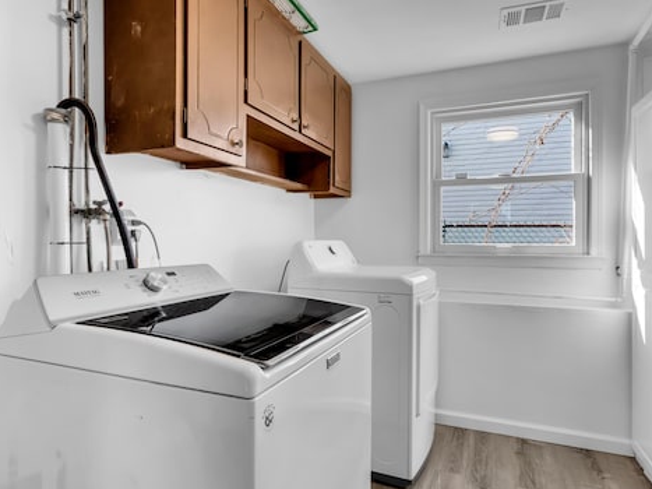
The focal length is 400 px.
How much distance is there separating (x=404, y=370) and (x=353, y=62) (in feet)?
6.28

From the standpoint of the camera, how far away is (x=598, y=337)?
229cm

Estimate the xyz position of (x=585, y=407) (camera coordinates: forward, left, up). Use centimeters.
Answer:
(231, -150, -94)

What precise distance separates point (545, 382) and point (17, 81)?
2.82 metres

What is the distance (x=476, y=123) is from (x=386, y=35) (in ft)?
3.18

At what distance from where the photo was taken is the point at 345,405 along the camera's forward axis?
1.12 m

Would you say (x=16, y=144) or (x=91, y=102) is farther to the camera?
(x=91, y=102)

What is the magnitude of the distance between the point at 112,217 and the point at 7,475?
77 cm

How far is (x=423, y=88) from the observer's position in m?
2.82

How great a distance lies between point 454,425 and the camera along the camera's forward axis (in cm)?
260

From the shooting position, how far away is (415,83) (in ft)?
9.33

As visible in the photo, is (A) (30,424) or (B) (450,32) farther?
(B) (450,32)

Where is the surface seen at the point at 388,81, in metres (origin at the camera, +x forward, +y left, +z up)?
(2.92, -0.46, 1.18)

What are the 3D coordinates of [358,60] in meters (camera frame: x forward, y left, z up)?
(2.58, -0.21, 1.18)

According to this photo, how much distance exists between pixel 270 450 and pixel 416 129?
252 centimetres

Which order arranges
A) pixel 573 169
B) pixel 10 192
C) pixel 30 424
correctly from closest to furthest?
pixel 30 424 → pixel 10 192 → pixel 573 169

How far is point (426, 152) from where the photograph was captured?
2829 millimetres

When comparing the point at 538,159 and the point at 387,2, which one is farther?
the point at 538,159

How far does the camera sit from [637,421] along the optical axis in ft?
7.05

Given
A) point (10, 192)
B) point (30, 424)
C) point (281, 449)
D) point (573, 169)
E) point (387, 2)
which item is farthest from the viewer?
point (573, 169)

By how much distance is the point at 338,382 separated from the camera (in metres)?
1.07

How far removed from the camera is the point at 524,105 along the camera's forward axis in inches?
103

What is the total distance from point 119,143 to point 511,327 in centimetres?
229
